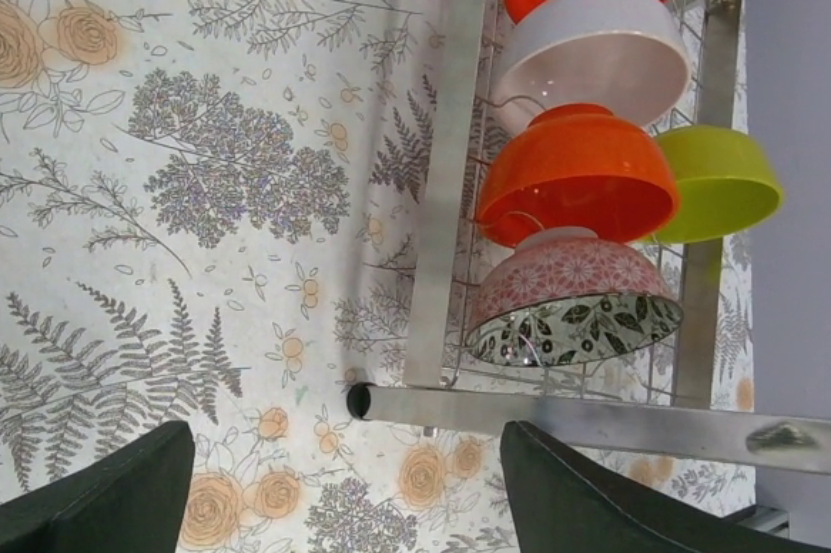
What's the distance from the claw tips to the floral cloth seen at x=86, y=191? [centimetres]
20.7 centimetres.
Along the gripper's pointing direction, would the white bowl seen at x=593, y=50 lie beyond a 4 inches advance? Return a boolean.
True
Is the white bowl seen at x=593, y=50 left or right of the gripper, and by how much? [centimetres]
Just about 12.7 centimetres to the right.
